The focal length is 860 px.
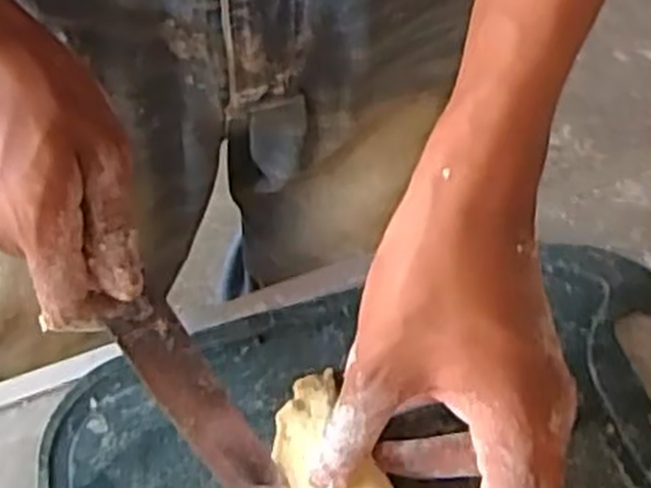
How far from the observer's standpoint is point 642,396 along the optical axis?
390 millimetres

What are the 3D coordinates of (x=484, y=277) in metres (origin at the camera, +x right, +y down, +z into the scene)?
(0.054, 0.011, 0.297)

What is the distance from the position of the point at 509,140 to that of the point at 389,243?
5.5 cm

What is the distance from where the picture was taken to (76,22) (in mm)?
389

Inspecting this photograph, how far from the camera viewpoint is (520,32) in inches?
11.52

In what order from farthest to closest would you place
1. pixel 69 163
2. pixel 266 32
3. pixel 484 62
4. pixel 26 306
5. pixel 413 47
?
pixel 26 306
pixel 413 47
pixel 266 32
pixel 69 163
pixel 484 62

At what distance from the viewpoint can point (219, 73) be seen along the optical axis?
42.1 centimetres

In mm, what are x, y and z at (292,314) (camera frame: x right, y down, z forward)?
(-15, 32, 402)

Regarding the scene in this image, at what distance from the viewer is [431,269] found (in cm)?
29.5

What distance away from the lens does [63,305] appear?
1.124 feet

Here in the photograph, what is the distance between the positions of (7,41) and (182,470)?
18.9cm

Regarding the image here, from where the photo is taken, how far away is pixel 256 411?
1.249 feet

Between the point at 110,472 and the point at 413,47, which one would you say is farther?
the point at 413,47

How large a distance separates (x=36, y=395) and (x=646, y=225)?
30.3 cm

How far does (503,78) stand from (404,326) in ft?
0.298

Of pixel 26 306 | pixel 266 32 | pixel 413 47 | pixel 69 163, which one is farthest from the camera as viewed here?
pixel 26 306

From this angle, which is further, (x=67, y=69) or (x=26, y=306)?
(x=26, y=306)

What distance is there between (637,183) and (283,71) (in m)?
0.194

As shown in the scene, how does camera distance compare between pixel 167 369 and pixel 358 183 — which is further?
pixel 358 183

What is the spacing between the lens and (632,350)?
0.406 m

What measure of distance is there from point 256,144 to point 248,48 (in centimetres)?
10.9

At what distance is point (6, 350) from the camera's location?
587mm

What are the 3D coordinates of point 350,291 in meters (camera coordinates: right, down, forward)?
(0.011, 0.022, 0.411)
